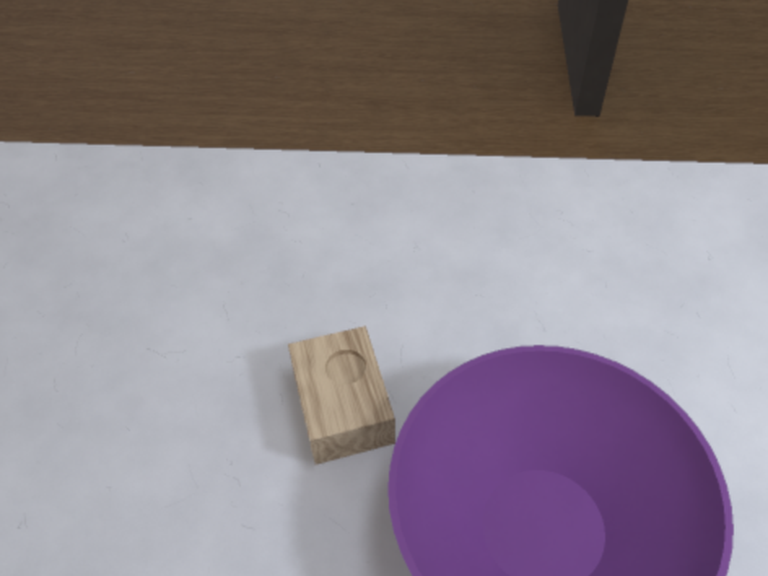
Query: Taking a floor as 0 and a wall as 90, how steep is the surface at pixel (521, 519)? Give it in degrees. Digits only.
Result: 0
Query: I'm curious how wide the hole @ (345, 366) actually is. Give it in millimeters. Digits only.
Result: 23
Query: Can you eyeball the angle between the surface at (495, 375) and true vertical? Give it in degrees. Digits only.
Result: 35
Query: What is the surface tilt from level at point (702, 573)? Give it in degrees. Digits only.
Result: 57
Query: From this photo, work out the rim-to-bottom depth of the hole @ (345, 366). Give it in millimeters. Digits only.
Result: 5
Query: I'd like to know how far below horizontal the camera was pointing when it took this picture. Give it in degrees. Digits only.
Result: 52
